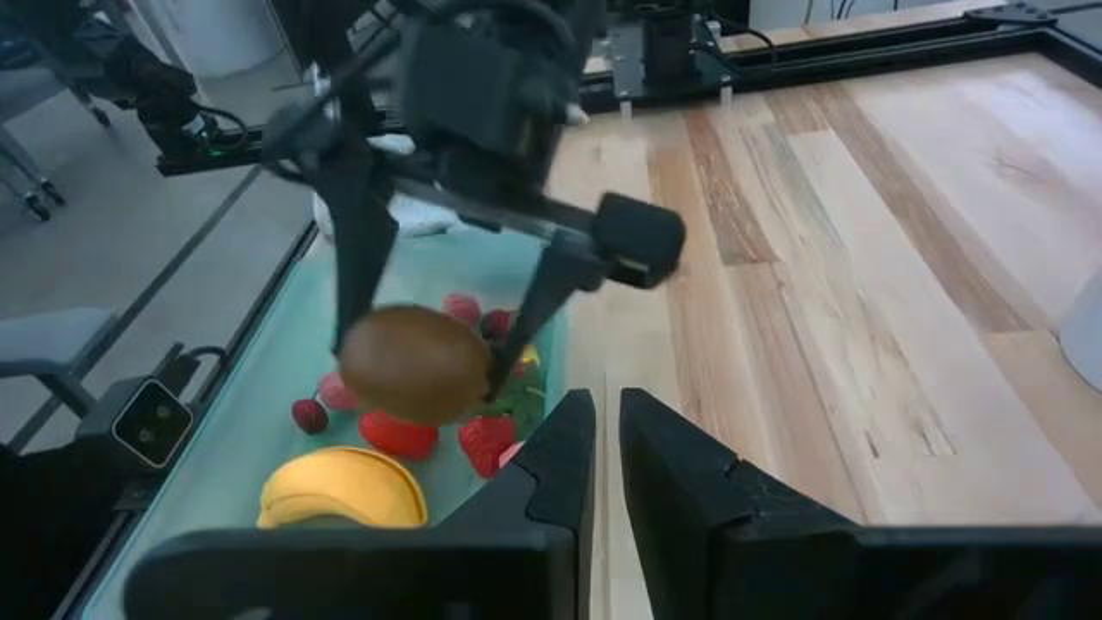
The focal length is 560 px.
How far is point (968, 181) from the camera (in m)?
0.437
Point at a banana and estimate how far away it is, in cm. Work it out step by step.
Pixel: (341, 481)
Edge pixels: (264, 487), (419, 487)
Apparent span = 419 - 264 = 155 px
Physical span: about 8.4 cm
Distance from the camera = focal length * physical span / apparent span = 560 * 8.4 / 155 = 30.3 cm
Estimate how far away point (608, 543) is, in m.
0.276
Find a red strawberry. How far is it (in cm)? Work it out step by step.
Pixel: (488, 433)
Edge pixels: (468, 455), (514, 428)
Apparent span = sqrt((514 - 468)^2 + (455 - 428)^2) = 53 px
Physical span: about 2.7 cm
Distance from the camera = focal length * physical span / apparent span = 560 * 2.7 / 53 = 28.5 cm
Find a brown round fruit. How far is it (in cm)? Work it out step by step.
Pixel: (415, 355)
Edge pixels: (346, 336), (487, 392)
Apparent span = sqrt((487 - 346)^2 + (392 - 336)^2) = 152 px
Physical span: about 6.4 cm
Distance from the camera = focal length * physical span / apparent span = 560 * 6.4 / 152 = 23.6 cm
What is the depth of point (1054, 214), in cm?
39.3
